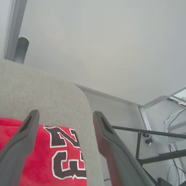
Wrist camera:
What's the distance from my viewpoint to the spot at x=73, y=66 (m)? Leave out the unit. 0.707
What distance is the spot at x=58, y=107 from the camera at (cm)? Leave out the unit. 31.3
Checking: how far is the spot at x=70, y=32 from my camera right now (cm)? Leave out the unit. 54.1
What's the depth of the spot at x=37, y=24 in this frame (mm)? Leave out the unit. 477
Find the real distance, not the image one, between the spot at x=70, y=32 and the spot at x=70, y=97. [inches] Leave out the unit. 12.2
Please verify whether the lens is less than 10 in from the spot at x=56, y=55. no
